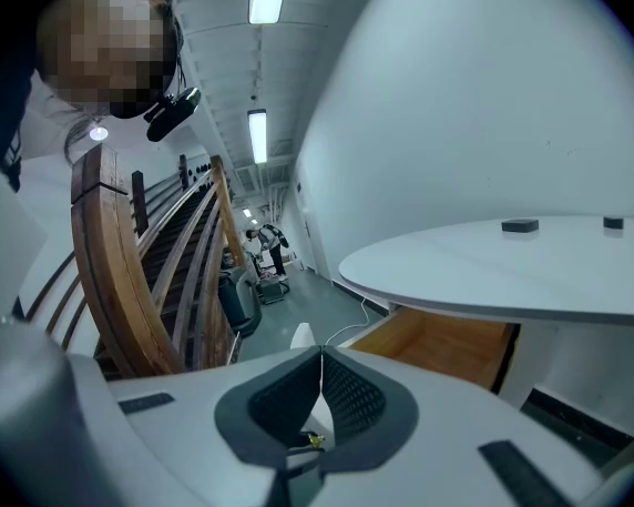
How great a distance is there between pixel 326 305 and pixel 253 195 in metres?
3.524

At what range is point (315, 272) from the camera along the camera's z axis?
13.054ft

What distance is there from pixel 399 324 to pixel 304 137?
2.574m

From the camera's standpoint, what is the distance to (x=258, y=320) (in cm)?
192.9

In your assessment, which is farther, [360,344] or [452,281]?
[360,344]

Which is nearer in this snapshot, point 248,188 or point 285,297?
point 285,297

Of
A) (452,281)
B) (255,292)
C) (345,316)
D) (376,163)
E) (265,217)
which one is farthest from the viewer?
(265,217)

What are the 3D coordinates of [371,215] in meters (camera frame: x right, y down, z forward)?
(0.425, -0.297, 1.246)

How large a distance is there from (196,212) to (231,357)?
3.956 feet

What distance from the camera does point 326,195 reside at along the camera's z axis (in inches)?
78.63

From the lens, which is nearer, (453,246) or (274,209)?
(453,246)

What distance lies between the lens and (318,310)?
78.76 inches

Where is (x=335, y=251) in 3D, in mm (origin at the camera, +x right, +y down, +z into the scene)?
(247, -31, 2229)

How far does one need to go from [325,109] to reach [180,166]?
15.324 feet

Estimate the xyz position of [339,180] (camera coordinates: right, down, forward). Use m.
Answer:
(0.220, -0.726, 1.573)

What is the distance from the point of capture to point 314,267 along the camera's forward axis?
3.850m

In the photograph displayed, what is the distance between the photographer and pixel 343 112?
1139 millimetres

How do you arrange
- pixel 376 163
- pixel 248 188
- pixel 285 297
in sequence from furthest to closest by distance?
1. pixel 248 188
2. pixel 285 297
3. pixel 376 163

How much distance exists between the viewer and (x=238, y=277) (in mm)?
1762

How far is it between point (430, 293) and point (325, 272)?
2.864 metres

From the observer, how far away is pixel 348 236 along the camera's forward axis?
5.701ft

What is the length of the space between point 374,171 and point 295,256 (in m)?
4.170

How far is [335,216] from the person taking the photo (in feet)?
6.313
